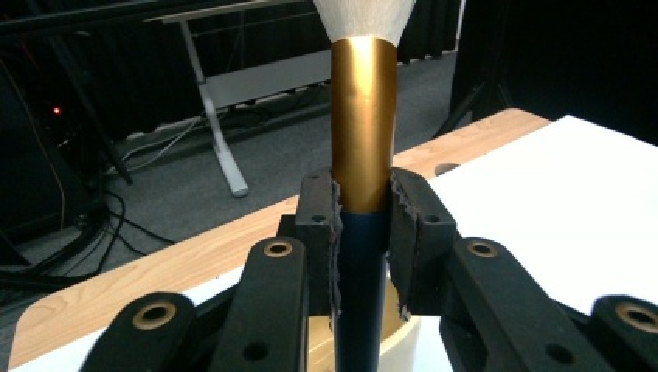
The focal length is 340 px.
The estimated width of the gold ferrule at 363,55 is seventeen millimetres.
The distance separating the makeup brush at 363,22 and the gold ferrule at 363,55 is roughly eight millimetres.
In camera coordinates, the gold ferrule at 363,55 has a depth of eighty-five millimetres.
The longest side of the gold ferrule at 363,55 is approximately forty-five millimetres.
